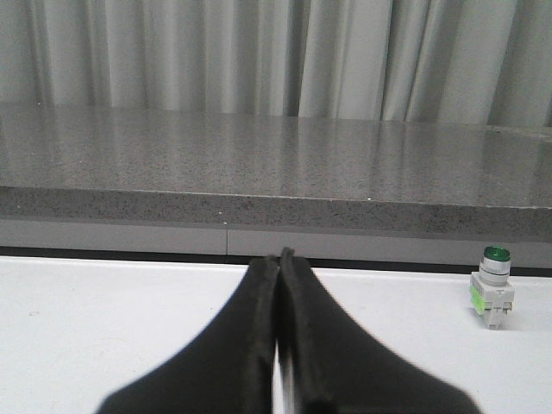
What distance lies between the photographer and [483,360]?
394 mm

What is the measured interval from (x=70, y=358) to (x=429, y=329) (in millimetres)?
343

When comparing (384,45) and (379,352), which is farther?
(384,45)

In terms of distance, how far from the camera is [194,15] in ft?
3.433

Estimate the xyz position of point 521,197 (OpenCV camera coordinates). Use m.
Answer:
(0.307, 0.013, 0.535)

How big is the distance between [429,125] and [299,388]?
1.051m

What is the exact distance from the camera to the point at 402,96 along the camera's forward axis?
42.34 inches

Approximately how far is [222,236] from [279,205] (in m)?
0.089

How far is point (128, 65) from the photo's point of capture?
3.529 ft

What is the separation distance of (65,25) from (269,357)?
117.0cm

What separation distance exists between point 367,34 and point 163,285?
79.4 centimetres

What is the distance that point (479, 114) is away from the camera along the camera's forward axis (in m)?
1.116

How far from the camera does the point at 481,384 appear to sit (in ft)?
1.201

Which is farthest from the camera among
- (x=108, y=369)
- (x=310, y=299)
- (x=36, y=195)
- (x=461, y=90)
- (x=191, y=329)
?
(x=461, y=90)

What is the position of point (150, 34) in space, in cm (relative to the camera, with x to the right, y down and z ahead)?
(-31.4, -38.0, 105.8)

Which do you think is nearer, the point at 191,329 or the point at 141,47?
the point at 191,329

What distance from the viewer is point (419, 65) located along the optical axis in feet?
3.466

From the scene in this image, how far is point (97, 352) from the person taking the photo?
0.386m

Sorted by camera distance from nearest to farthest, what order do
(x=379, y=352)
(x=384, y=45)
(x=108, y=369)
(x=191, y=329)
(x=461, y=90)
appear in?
(x=379, y=352) → (x=108, y=369) → (x=191, y=329) → (x=384, y=45) → (x=461, y=90)

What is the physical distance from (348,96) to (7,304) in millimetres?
864

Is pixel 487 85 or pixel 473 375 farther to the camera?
pixel 487 85

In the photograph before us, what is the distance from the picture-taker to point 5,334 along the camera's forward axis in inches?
15.85

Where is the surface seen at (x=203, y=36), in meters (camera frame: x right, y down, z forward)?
(-0.184, -0.382, 1.075)
